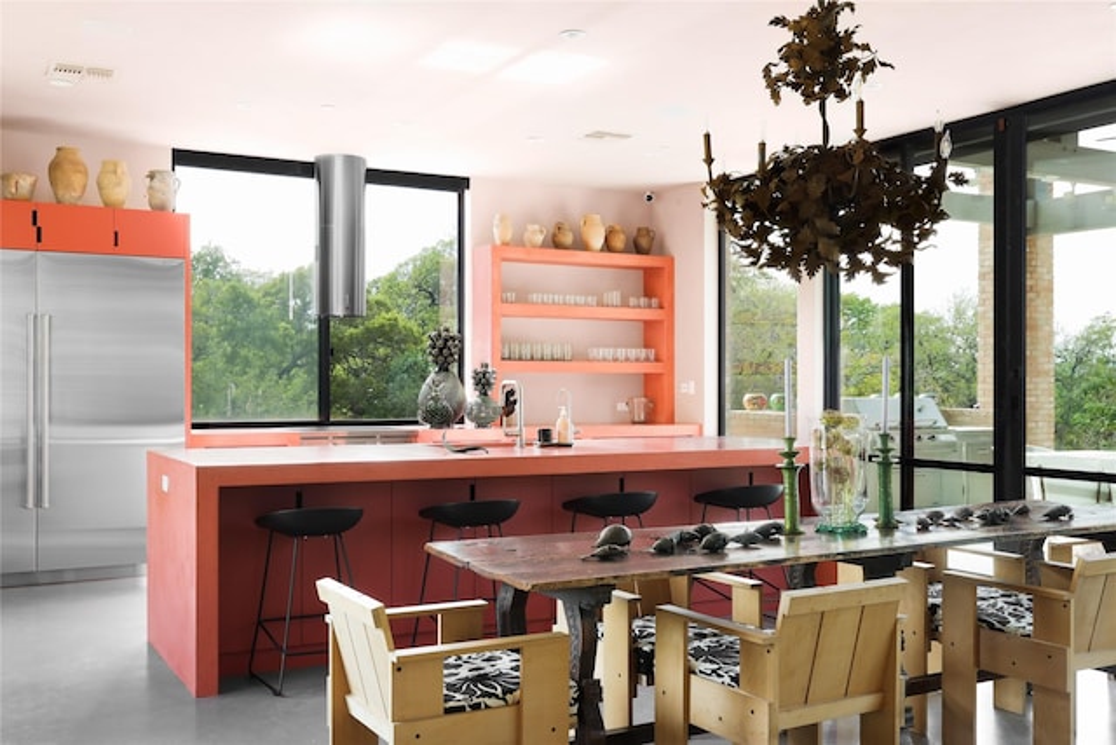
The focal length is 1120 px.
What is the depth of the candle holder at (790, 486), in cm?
372.3
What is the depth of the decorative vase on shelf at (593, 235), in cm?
965.6
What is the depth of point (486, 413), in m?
5.949
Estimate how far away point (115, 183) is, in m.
7.512
